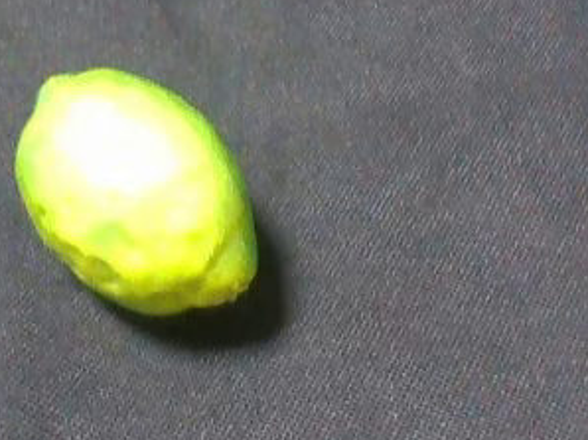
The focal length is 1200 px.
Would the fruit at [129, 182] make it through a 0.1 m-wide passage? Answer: yes
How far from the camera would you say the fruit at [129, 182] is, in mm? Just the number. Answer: 345
